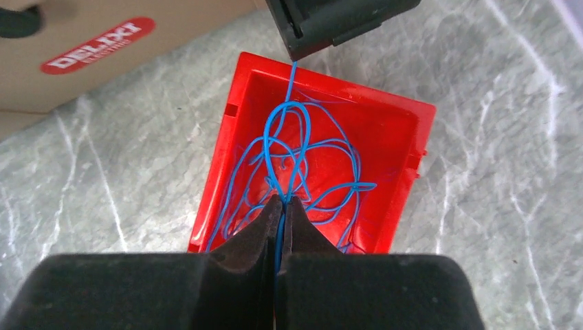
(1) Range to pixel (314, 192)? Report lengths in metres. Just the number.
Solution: 0.254
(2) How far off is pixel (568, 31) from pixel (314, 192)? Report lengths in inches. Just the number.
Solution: 9.5
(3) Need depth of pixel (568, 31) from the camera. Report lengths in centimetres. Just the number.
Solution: 23.6
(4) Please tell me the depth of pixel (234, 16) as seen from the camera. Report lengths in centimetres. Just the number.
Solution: 23.6
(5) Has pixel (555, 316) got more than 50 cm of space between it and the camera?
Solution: no
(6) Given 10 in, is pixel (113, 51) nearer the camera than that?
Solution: yes
